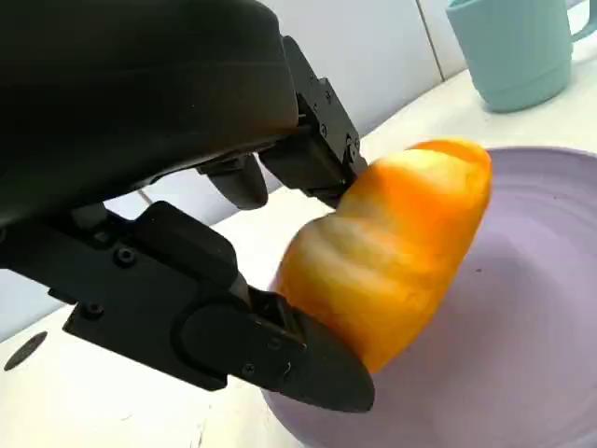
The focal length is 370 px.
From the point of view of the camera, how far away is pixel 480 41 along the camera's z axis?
0.296 metres

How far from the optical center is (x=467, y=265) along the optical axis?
20.6 centimetres

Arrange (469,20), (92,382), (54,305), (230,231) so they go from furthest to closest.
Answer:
1. (54,305)
2. (230,231)
3. (92,382)
4. (469,20)

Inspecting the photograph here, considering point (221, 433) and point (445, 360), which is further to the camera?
point (221, 433)

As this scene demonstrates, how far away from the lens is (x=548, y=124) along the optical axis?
0.936 feet

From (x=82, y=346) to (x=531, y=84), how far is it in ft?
1.704

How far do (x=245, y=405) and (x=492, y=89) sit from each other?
321mm

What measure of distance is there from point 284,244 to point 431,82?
0.982ft

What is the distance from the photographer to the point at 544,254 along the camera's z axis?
185 mm

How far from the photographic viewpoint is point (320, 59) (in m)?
0.436

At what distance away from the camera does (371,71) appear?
453 millimetres

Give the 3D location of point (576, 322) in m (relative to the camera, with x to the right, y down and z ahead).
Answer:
(0.114, 0.041, 0.152)

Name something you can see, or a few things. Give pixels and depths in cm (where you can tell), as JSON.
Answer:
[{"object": "roll", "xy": [392, 253]}, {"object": "plate floor", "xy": [522, 327], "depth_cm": 16.3}]

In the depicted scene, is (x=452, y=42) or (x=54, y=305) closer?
(x=452, y=42)

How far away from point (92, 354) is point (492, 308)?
38.3 centimetres

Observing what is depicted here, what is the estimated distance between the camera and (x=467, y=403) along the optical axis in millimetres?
147

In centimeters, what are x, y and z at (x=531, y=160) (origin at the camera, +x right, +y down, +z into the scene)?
(13.4, -3.9, 21.5)

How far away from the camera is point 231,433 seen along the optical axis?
0.663ft
